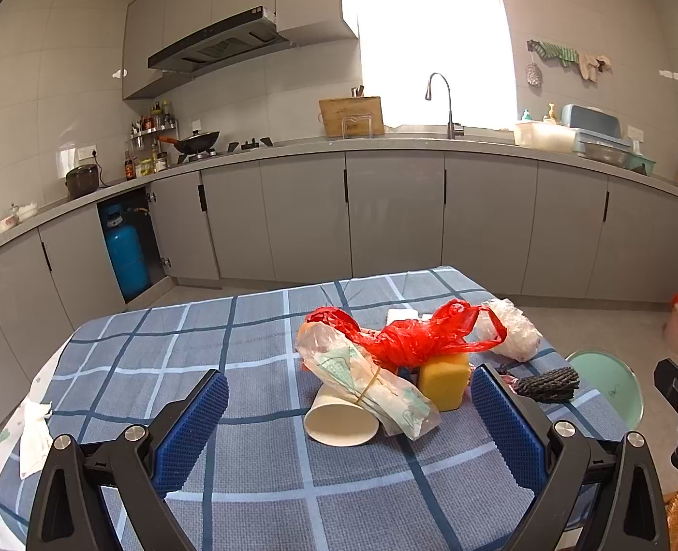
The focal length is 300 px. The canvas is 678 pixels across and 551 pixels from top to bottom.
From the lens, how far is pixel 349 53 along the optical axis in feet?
4.845

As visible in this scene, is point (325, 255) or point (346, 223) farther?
point (325, 255)

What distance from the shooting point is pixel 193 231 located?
1623 mm

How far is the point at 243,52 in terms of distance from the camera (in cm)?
153.3

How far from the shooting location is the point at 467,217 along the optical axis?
1.208 meters

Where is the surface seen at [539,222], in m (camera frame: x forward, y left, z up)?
(1.111, -0.897, 0.247)

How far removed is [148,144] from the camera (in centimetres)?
187.5

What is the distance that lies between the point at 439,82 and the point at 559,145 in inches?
29.78

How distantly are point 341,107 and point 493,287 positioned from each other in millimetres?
1278

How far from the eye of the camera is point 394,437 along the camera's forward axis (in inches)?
11.04

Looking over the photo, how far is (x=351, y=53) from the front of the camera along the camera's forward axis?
1473 millimetres

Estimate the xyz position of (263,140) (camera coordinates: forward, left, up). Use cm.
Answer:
(163.1, 45.4, 81.2)

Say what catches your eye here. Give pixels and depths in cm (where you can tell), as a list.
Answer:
- crumpled red plastic bag (412, 337): 29.1 cm
- white paper cup (341, 420): 26.8 cm
- yellow sponge block (444, 379): 28.6 cm
- clear plastic packet (364, 383)

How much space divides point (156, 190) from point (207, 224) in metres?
0.465

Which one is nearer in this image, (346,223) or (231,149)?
(346,223)

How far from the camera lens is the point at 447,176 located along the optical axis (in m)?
1.158

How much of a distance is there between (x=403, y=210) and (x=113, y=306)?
164.2 centimetres

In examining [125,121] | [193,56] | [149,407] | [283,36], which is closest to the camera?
[149,407]
